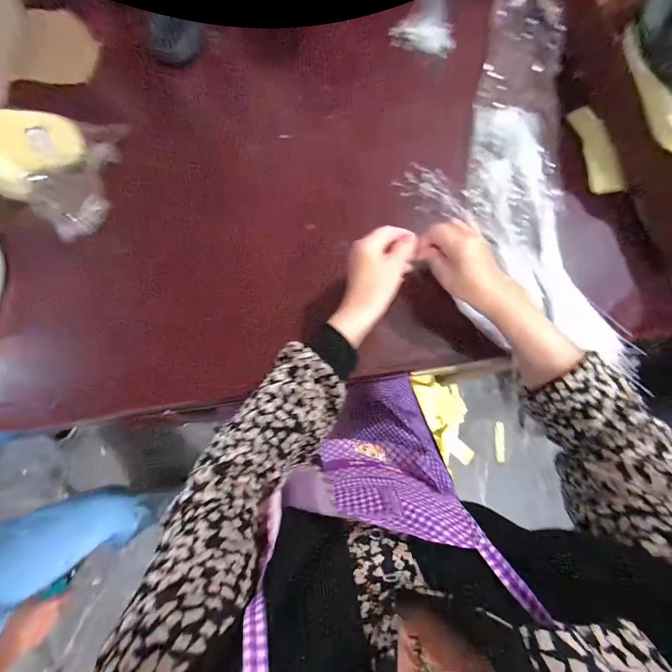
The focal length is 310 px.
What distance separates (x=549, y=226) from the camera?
456mm

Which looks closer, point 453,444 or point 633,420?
point 633,420

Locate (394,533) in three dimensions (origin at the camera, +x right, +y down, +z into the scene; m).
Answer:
(0.047, 0.157, 0.250)

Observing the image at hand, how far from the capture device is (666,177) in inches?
16.80

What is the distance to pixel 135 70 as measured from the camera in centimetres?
61.3

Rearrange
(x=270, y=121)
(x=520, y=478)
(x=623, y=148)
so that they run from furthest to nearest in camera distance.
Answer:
1. (x=520, y=478)
2. (x=270, y=121)
3. (x=623, y=148)

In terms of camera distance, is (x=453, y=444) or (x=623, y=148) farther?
(x=453, y=444)

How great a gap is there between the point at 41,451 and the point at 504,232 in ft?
4.904

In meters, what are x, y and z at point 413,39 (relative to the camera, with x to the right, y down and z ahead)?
(0.139, -0.534, 0.562)

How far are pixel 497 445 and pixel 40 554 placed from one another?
1.299 m

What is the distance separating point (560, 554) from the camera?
26.0 cm

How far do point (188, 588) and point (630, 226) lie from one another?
68.6 cm

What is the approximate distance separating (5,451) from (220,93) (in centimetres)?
126.3

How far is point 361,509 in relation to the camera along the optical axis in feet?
0.956

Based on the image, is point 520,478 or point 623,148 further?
point 520,478

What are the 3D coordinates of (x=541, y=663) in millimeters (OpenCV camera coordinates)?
(89, 141, 135)

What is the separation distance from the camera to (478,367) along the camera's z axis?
1.151 metres

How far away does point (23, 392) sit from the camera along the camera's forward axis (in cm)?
74.1

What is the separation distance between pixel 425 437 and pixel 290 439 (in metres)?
0.346

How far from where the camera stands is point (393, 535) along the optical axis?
9.82 inches

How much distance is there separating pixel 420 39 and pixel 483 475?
4.018 ft

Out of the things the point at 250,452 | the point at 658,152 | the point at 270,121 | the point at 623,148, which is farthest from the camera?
the point at 270,121

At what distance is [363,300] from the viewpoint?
348 millimetres
